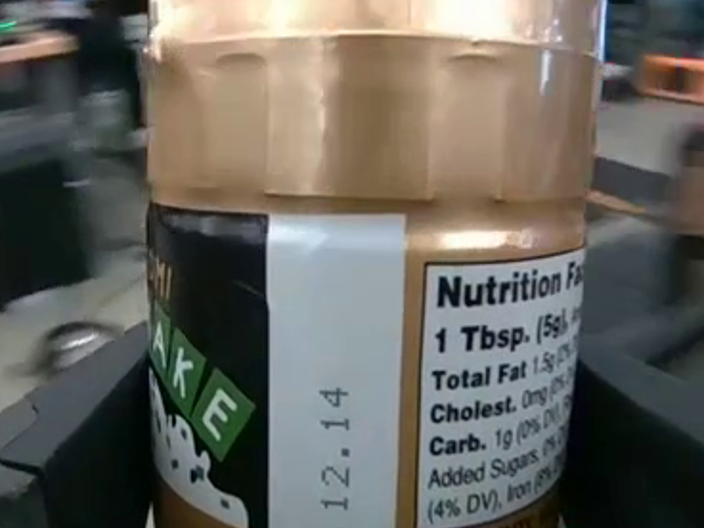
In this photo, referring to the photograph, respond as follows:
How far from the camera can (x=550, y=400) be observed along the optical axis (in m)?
0.07

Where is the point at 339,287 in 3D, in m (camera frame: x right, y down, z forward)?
(-0.001, 0.002, 0.064)

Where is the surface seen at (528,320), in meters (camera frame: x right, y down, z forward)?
(0.019, 0.006, 0.070)

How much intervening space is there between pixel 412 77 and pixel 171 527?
0.203 ft

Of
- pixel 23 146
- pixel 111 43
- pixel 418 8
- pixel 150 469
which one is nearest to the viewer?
pixel 418 8

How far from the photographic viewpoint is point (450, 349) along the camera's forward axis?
0.07 meters

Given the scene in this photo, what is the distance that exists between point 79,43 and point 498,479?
2.38 meters

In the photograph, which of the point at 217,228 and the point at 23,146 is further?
the point at 23,146

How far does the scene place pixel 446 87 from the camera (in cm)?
6.3

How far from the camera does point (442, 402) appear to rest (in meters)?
0.07

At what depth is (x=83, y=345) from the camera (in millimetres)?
1901

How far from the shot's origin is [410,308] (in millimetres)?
65

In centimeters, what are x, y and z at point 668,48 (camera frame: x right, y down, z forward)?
(196.0, -134.8, 405.4)

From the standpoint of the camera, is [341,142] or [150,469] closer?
[341,142]

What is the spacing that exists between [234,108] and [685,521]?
0.06m

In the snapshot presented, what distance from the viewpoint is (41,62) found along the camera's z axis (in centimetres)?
202.2

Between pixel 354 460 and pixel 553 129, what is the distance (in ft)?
0.14

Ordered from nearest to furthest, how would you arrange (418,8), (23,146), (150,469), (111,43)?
(418,8), (150,469), (23,146), (111,43)

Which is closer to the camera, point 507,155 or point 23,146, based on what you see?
point 507,155

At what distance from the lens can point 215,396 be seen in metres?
0.07

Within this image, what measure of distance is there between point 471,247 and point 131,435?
49mm

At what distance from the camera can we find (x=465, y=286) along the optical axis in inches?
2.60
